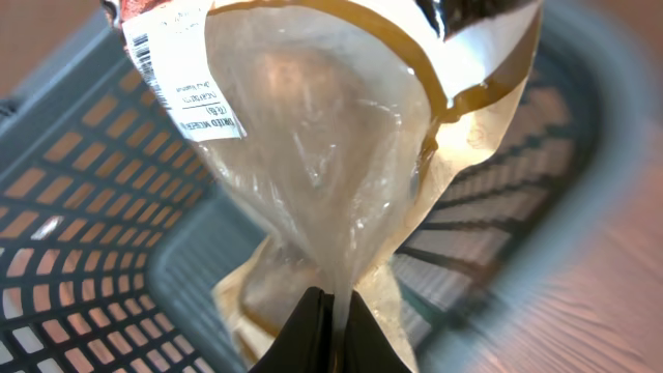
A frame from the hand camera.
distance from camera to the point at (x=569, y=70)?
19.2cm
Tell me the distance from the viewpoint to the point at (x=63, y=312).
30.2cm
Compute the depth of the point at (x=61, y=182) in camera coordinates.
26.0cm
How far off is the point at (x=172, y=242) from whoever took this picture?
43.0cm
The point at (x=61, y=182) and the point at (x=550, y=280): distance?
52.5cm
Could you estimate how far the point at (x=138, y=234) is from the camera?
38.0cm
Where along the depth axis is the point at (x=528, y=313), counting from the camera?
41.4cm
